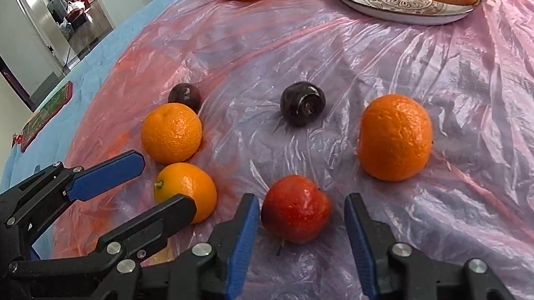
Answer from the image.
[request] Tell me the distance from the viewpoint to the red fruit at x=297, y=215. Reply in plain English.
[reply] The range from the camera to the red fruit at x=297, y=215 is 11.5cm.
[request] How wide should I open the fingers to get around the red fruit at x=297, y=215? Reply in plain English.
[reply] The red fruit at x=297, y=215 is roughly 3.2cm across.
